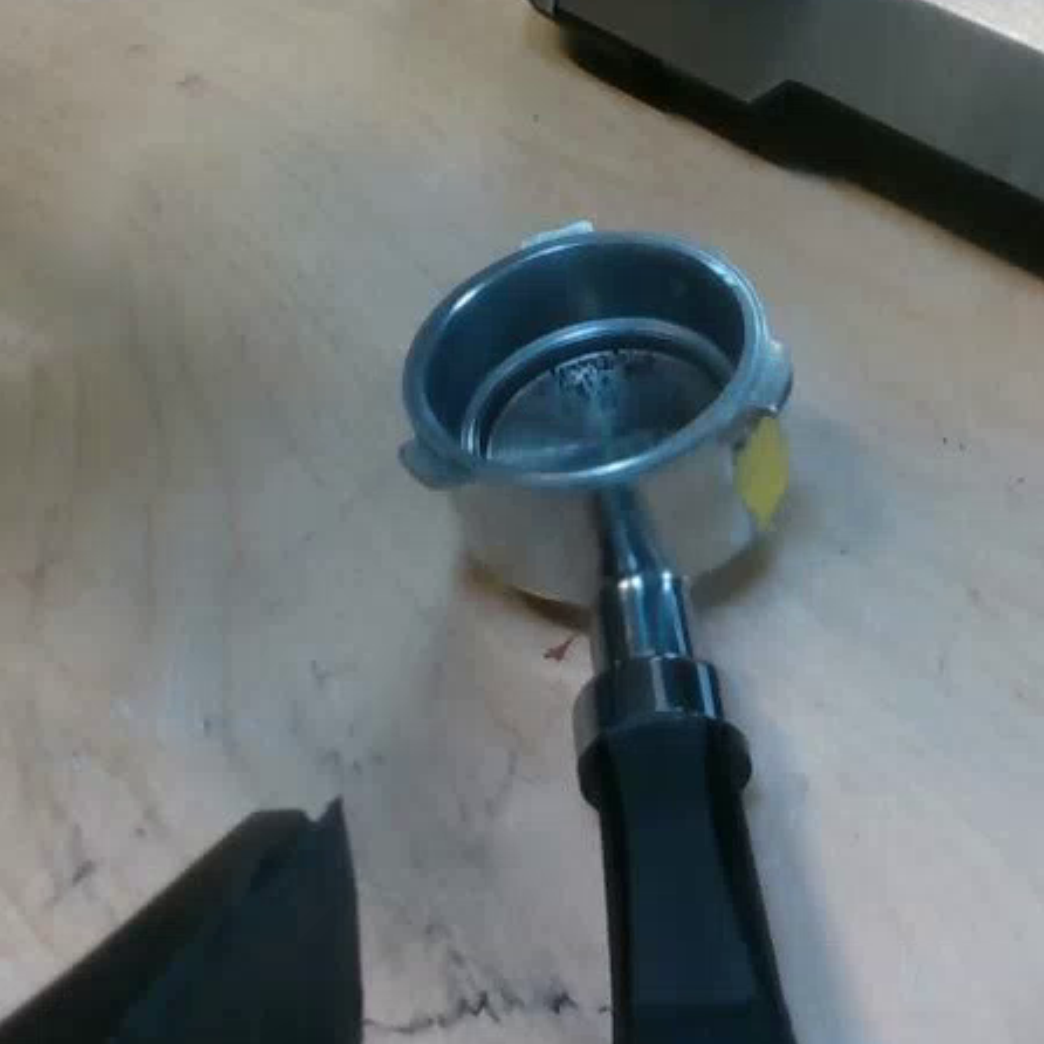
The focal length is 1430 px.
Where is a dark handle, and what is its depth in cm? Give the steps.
Location: (701, 1010)
Edge pixels: (609, 919), (762, 902)
Apparent size = √((762 − 609)² + (919 − 902)²) = 154 px
Real size ≈ 2.1 cm
Distance = focal length × real size / apparent size = 1430 × 2.1 / 154 = 19.5 cm
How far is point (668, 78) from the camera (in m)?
0.320
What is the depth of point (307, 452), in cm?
27.2
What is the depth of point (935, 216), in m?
0.300
